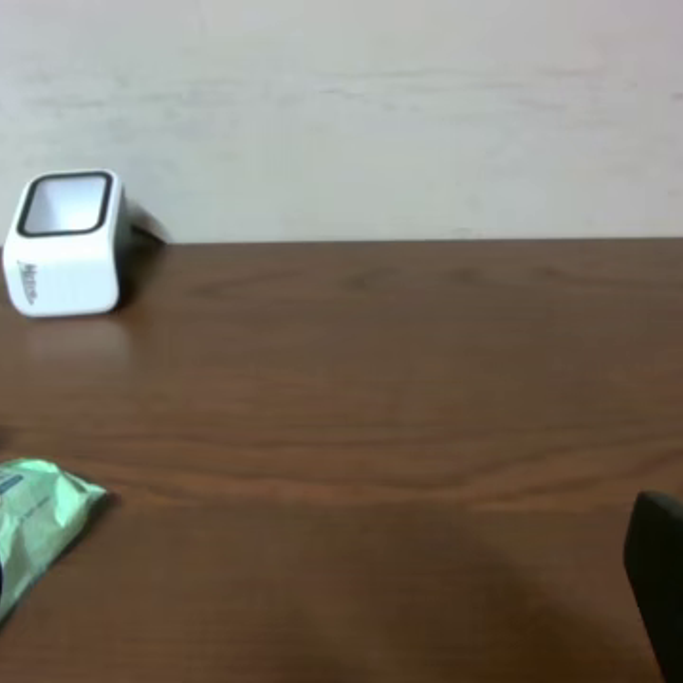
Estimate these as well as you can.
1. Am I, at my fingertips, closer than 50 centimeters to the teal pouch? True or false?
true
